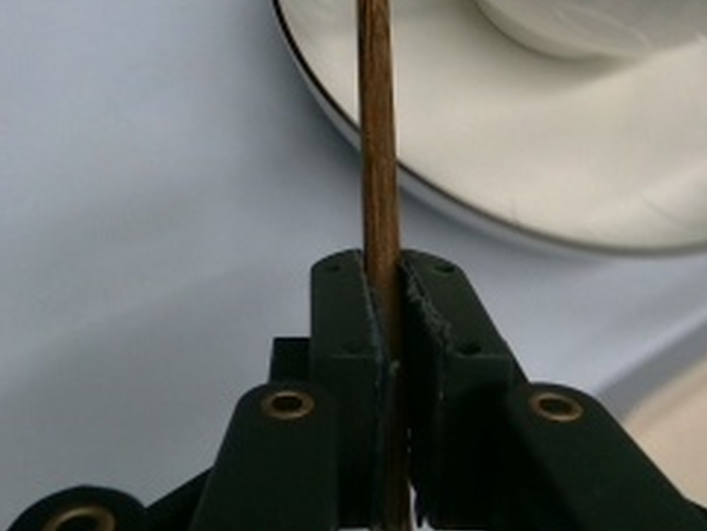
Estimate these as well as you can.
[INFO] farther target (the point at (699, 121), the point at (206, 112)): The point at (699, 121)
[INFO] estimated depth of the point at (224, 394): 153 mm
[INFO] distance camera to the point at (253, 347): 159 mm
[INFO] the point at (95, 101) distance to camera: 182 mm
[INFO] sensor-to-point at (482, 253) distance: 186 mm
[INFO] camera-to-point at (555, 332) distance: 179 mm
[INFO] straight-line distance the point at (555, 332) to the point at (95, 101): 148 mm
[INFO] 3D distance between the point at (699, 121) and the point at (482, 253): 96 mm
